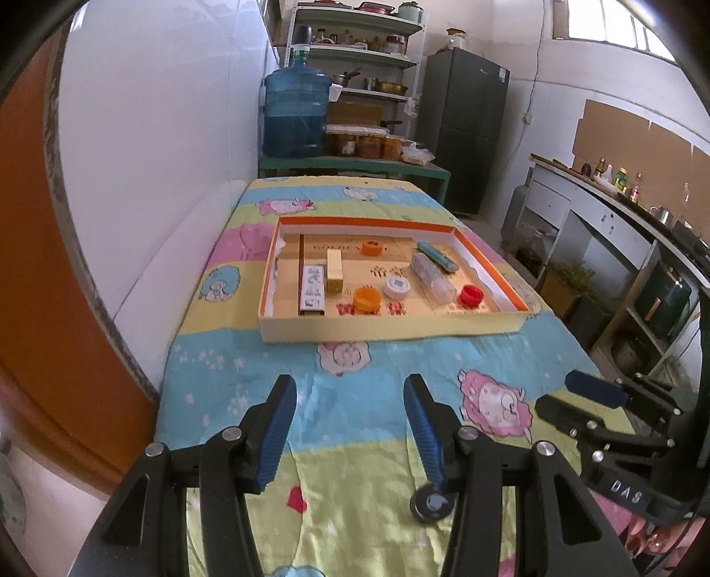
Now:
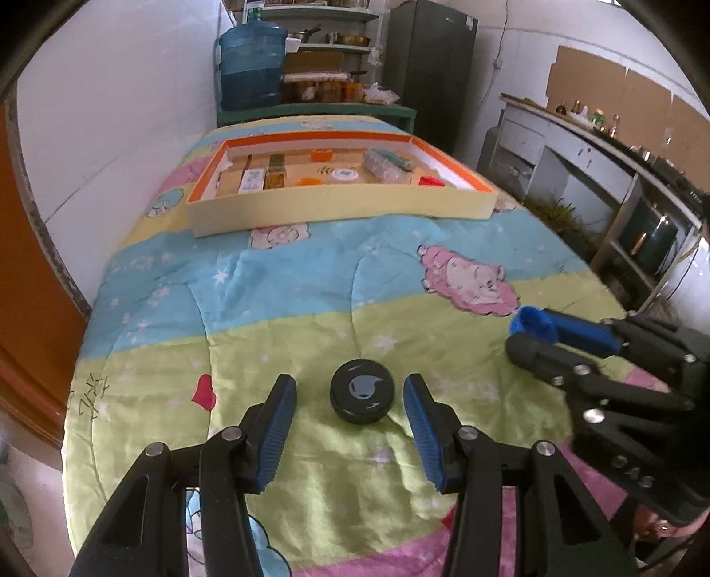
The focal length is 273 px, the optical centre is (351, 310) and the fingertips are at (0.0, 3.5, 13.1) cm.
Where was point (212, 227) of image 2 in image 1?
[280, 337]
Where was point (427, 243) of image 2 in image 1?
[466, 367]
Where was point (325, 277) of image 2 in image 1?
[387, 407]
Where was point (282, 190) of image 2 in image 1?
[345, 313]
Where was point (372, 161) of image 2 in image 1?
[420, 267]
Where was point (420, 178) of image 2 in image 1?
[463, 287]
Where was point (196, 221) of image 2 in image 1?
[266, 332]
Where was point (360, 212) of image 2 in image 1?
[412, 333]
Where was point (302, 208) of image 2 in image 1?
[363, 332]
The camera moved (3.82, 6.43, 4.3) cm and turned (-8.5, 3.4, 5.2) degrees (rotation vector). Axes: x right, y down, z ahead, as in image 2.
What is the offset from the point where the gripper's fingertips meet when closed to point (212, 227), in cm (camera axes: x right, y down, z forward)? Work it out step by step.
In image 1: (280, 337)
Lens distortion: too large to triangulate
Estimated depth ≈ 19.6 cm
Right of the camera ≈ -11.4 cm
Down from the camera ≈ -6.8 cm
From the fingertips = (right, down, depth) - fingertips = (-11.4, -6.8, 19.6) - (0.0, 3.5, 13.1) = (-11.4, -10.3, 6.5) cm
Between the fingers? no
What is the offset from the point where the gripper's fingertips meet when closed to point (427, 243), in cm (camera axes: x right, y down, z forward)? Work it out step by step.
In image 1: (466, 367)
Lens distortion: too large to triangulate
Estimated depth ≈ 21.6 cm
Right of the camera ≈ 6.3 cm
Down from the camera ≈ -5.6 cm
From the fingertips = (right, down, depth) - fingertips = (6.3, -5.6, 21.6) - (0.0, 3.5, 13.1) = (6.3, -9.1, 8.5) cm
Between the fingers? no
